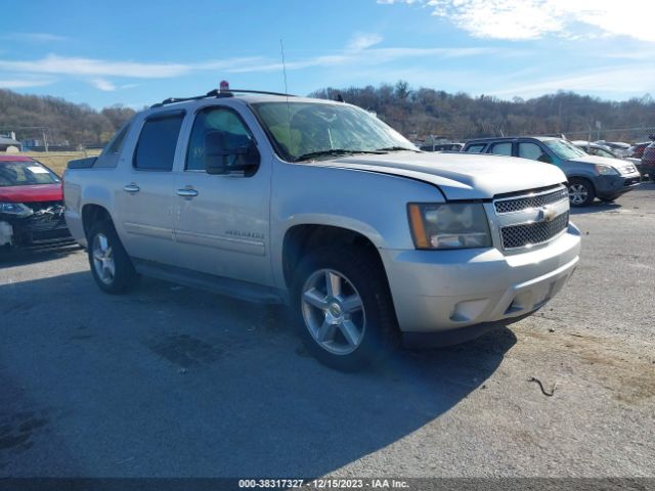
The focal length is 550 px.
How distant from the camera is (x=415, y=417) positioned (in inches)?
124

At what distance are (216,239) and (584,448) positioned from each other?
9.94 feet

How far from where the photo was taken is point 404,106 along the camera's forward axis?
20.8 meters

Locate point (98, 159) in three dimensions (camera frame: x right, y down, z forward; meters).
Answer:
(-2.61, -0.99, 6.26)

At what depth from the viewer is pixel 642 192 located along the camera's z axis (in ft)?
51.7

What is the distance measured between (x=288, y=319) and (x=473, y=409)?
2.19 metres

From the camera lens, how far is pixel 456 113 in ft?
134

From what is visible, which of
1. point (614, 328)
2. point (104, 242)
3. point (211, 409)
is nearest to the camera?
point (211, 409)

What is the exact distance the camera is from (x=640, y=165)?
18172mm

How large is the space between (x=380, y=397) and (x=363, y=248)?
38.0 inches

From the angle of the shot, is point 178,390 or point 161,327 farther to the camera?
point 161,327

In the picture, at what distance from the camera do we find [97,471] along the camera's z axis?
2773 mm

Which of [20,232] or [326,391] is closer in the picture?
[326,391]

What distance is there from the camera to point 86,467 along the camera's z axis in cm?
281

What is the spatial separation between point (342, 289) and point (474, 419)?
1.19 meters

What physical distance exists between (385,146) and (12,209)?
21.3 feet

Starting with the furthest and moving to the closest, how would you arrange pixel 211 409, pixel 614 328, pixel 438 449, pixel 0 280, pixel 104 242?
pixel 0 280
pixel 104 242
pixel 614 328
pixel 211 409
pixel 438 449

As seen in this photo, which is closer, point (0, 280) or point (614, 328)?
point (614, 328)

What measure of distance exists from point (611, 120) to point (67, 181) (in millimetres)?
53014

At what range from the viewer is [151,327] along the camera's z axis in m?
4.96

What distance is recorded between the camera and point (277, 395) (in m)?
3.51

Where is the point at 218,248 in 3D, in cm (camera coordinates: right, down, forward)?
(-90, 2, 455)

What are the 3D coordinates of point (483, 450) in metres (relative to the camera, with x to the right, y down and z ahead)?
(0.79, 1.04, 2.79)
